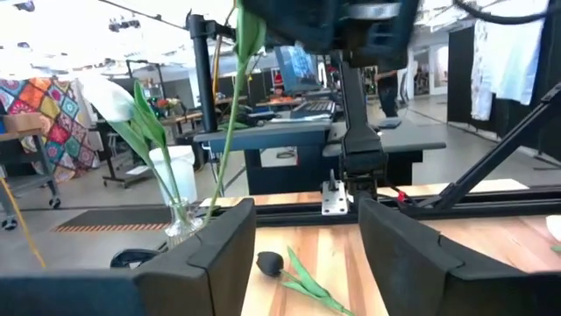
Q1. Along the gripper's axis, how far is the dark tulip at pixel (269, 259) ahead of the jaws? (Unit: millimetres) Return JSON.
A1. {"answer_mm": 247}

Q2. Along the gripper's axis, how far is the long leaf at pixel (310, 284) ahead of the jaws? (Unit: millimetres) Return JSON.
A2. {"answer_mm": 199}

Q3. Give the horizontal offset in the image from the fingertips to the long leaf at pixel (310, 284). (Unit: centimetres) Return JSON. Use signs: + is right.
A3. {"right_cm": 2.6}

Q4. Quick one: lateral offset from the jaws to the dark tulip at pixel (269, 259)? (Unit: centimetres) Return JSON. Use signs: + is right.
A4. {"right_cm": -3.1}

